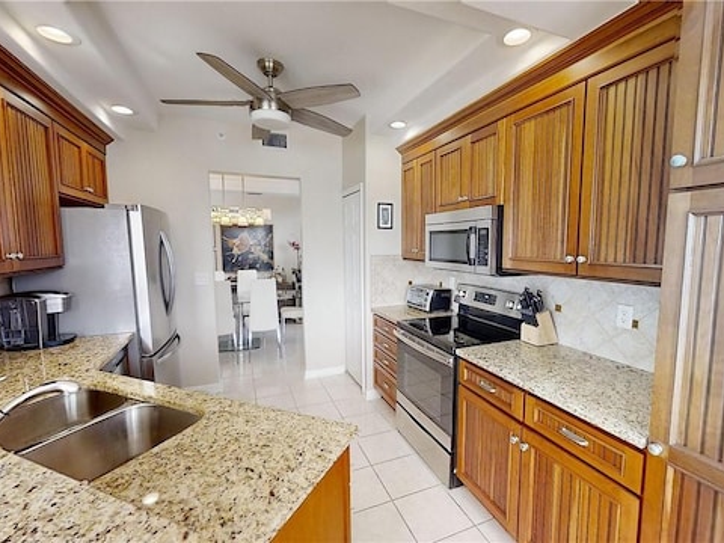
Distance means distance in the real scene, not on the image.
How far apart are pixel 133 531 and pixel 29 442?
1339mm

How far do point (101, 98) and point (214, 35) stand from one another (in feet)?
3.61

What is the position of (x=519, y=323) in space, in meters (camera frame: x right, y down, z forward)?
(1.08, 0.35, 2.33)

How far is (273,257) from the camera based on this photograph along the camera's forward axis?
26.4 feet

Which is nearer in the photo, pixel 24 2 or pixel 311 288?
pixel 24 2

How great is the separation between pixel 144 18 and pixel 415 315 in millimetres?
2518

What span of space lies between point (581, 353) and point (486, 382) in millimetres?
569

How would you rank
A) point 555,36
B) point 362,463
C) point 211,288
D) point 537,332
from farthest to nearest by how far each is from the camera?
1. point 211,288
2. point 362,463
3. point 537,332
4. point 555,36

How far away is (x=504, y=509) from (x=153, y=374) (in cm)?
234

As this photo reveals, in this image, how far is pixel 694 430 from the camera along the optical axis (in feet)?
2.98

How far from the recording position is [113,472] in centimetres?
94

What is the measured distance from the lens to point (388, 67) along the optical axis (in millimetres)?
2352

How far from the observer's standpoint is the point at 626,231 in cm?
137

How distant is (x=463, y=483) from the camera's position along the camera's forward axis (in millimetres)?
2045

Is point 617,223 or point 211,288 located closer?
point 617,223

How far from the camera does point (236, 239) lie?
7738mm

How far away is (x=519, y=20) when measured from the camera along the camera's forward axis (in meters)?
1.36

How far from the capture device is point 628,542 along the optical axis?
1126 mm

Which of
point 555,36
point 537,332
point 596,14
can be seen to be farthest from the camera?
point 537,332

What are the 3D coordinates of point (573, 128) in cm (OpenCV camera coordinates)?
(98, -65, 156)

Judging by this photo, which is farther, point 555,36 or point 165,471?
point 555,36

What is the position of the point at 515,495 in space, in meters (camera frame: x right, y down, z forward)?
(0.72, 1.05, 1.61)

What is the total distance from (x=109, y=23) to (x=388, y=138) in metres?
2.11
